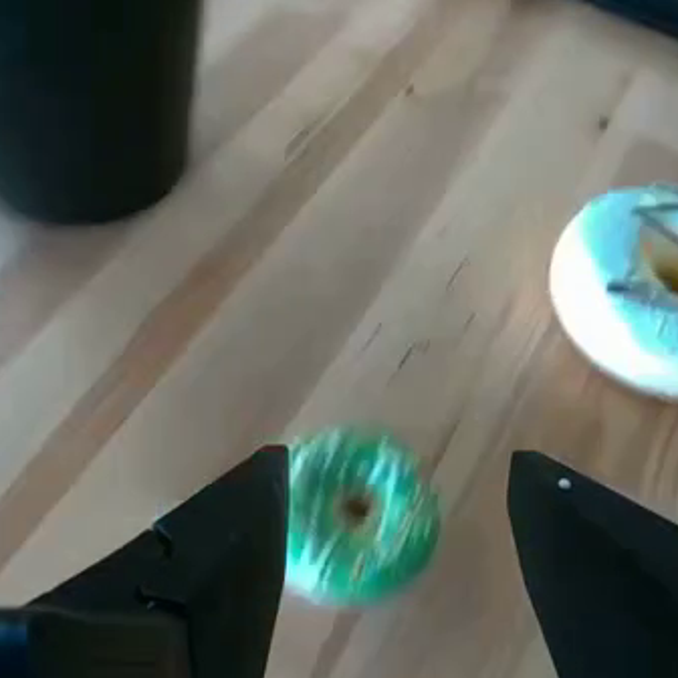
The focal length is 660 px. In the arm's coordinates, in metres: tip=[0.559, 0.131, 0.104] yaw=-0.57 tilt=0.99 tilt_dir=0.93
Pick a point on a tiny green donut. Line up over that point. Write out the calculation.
Tiny green donut: at (354, 517)
Going straight down, the gripper lands at: (359, 626)
Gap right in the picture ≈ -0.003 m
Gap up in the picture ≈ 0.023 m
Picture right, in the arm's axes = (cos(yaw), sin(yaw)) = (cos(-0.57), sin(-0.57)) = (0.842, -0.540)
Picture up, in the arm's axes = (-sin(yaw), cos(yaw)) = (0.540, 0.842)
Move = gap right * picture right + gap up * picture up = -0.003 * (0.842, -0.540) + 0.023 * (0.540, 0.842) = (0.010, 0.021) m
Target = tip + move = (0.559, 0.131) + (0.010, 0.021) = (0.569, 0.152) m
Distance to move = sqrt(0.010^2 + 0.021^2) = 0.023 m
Lined up before moving (within 0.02 m)? 0.023 >= 0.02, so no
